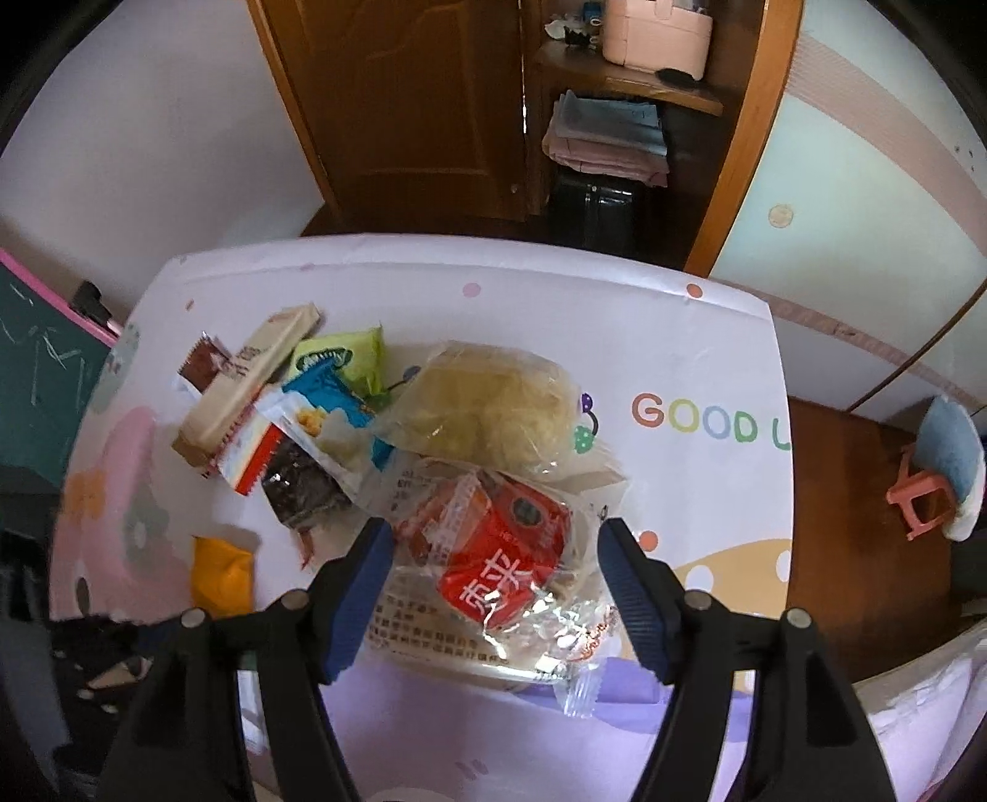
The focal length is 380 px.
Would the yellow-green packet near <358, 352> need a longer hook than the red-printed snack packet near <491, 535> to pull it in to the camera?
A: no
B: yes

B

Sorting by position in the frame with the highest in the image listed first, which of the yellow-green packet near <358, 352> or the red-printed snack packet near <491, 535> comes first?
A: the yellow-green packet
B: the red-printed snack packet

A

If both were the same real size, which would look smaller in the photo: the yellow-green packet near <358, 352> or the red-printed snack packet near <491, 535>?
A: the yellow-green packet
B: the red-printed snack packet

A

